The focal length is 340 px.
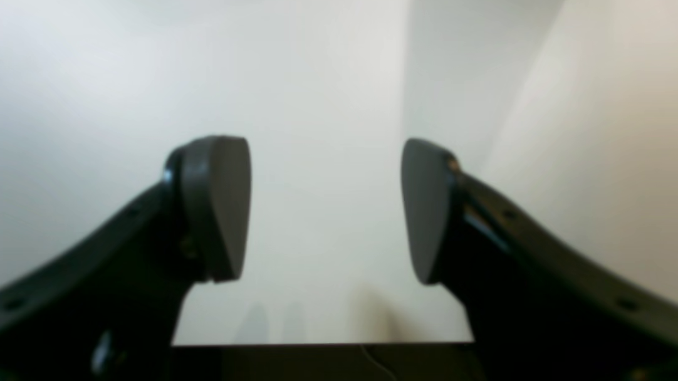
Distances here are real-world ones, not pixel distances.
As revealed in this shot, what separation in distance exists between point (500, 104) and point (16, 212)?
31.6cm

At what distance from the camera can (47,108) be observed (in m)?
0.188

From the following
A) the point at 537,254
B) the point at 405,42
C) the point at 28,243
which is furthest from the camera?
the point at 405,42

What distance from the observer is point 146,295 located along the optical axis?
71 millimetres

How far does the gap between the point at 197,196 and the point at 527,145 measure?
25.4 cm

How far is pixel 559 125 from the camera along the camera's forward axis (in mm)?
269

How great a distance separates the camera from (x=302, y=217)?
0.709 ft

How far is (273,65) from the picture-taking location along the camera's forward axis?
221 mm

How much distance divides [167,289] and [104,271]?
0.020 m

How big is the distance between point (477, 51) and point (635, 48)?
0.150m

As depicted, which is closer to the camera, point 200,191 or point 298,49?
point 200,191

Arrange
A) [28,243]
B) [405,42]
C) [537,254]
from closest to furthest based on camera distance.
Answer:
[537,254] < [28,243] < [405,42]

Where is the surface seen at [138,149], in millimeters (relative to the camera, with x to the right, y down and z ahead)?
(-119, -24, 198)

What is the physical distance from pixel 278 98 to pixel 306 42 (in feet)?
0.144

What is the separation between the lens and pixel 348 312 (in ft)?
0.712

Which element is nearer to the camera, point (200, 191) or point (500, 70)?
point (200, 191)

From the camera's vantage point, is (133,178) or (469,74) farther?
(469,74)

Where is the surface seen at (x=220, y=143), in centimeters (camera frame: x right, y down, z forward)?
(-3.0, -1.2, 8.5)

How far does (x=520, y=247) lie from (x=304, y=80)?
0.617ft

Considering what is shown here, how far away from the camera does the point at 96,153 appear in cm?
19.2

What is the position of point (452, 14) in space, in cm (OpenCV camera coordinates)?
(8.4, -13.1, 25.6)

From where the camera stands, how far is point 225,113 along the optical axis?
8.33 inches

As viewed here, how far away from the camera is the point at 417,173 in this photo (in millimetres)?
103
